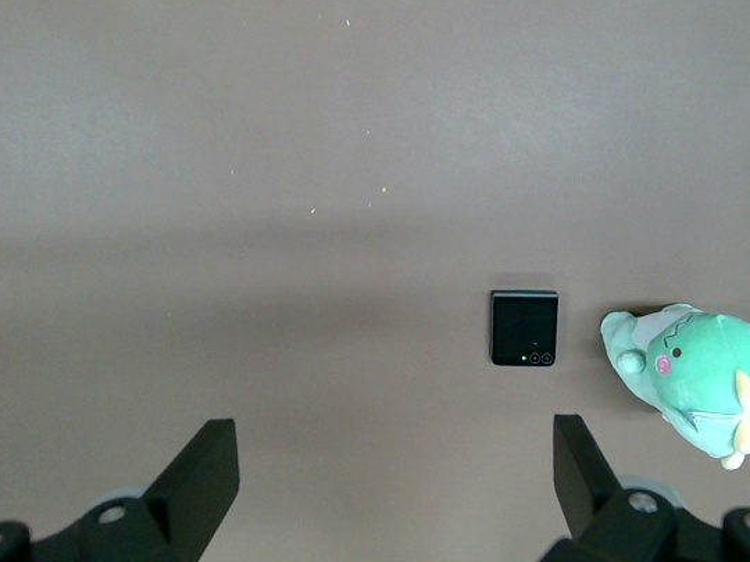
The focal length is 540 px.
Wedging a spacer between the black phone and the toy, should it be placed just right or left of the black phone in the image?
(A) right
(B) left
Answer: (A)
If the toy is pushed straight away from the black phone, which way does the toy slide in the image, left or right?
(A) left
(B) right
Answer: (B)
